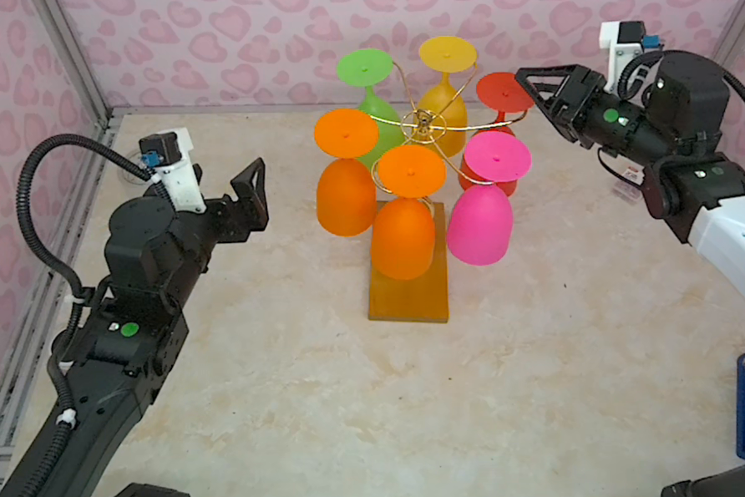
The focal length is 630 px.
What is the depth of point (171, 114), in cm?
123.9
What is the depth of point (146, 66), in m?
1.184
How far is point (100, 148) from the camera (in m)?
0.583
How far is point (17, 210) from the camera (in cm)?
50.3
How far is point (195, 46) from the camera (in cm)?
115.0
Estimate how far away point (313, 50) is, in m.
1.161
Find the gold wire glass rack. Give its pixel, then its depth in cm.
(390, 300), 94.7 cm
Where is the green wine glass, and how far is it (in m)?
(368, 68), 0.823 m
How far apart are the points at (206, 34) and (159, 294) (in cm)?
67.4
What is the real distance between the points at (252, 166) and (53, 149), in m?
0.226
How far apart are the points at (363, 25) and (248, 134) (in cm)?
30.8
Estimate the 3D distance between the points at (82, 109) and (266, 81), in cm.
36.2
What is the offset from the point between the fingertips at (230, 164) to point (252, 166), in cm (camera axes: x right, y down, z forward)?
3.6, 0.2, -4.8
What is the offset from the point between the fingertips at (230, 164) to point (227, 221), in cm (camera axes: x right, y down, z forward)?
1.6, 6.1, -8.7
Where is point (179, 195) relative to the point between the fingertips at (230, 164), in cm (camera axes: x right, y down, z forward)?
-3.0, 3.2, -10.5
